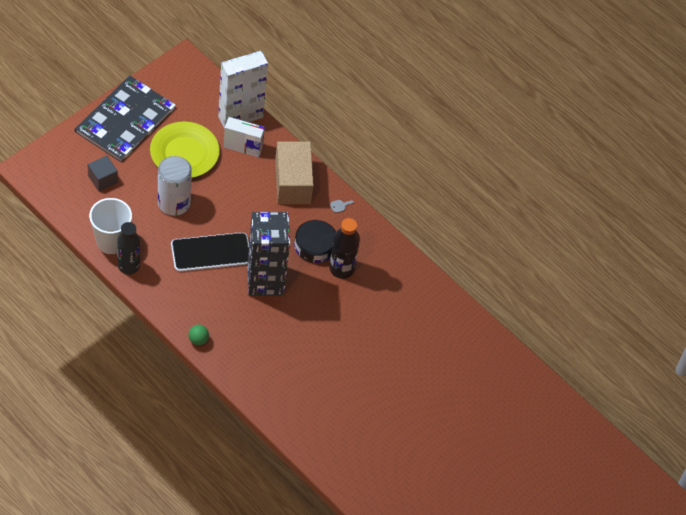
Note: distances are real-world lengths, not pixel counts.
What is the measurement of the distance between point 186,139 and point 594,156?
1.39m

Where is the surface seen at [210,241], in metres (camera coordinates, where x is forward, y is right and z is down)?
(3.902, -0.264, -0.032)

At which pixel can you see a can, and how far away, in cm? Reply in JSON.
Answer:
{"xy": [174, 185], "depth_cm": 384.4}

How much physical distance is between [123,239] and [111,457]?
0.86 metres

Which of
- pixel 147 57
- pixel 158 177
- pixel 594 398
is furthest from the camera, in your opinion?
pixel 147 57

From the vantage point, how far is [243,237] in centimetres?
391.5

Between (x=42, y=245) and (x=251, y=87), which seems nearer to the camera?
(x=251, y=87)

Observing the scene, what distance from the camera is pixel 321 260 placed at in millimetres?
3898

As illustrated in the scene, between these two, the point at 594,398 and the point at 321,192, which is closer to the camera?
the point at 321,192

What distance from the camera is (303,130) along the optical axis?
499.8 cm

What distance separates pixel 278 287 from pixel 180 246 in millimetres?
220

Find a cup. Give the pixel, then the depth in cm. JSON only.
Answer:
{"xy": [109, 222], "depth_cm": 388.3}

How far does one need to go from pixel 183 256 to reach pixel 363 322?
1.243 ft

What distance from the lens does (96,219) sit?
3848 millimetres

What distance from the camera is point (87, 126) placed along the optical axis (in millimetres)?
4020

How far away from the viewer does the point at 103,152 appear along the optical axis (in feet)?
13.14

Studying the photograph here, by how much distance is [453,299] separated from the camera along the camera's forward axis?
3889mm

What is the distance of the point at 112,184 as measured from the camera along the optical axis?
3.96m

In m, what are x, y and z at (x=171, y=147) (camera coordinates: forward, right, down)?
(4.022, -0.353, -0.226)
